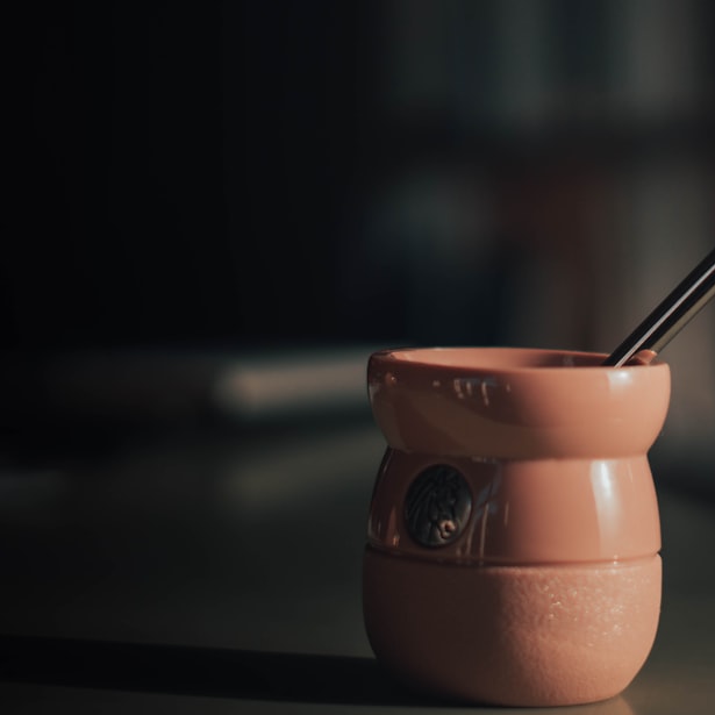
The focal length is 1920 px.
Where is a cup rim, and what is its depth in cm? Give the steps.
Position in the image: (503, 360)
Opposite edges: (371, 356), (664, 365)
Apparent span = √((664 - 371)² + (365 - 356)²) = 293 px
True span ≈ 8.6 cm
Distance = focal length × true span / apparent span = 1920 × 8.6 / 293 = 56.4 cm
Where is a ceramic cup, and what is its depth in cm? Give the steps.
Position in the image: (514, 522)
Opposite edges: (510, 351), (517, 703)
Apparent span = √((517 - 510)² + (703 - 351)²) = 352 px
True span ≈ 9.4 cm
Distance = focal length × true span / apparent span = 1920 × 9.4 / 352 = 51.3 cm
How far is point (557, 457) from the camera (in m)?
0.514
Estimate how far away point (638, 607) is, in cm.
52.2
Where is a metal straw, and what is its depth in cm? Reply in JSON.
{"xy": [702, 281], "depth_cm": 53.7}
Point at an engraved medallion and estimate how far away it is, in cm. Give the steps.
Position in the image: (437, 506)
Opposite edges: (427, 545), (448, 465)
Apparent span = √((448 - 427)² + (545 - 465)²) = 83 px
True span ≈ 2.2 cm
Distance = focal length × true span / apparent span = 1920 × 2.2 / 83 = 50.9 cm
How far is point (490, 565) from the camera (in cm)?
51.0
